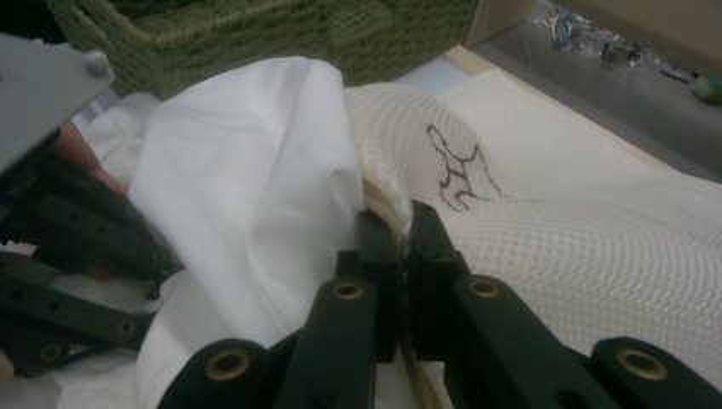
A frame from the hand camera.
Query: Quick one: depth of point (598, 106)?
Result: 157.2cm.
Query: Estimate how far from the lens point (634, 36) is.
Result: 127.5cm.
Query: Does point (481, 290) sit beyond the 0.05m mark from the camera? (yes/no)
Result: Yes.
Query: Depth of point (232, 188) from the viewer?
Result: 11.6cm.
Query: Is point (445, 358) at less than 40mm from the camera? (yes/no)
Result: No.
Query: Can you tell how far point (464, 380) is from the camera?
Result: 6.7cm.
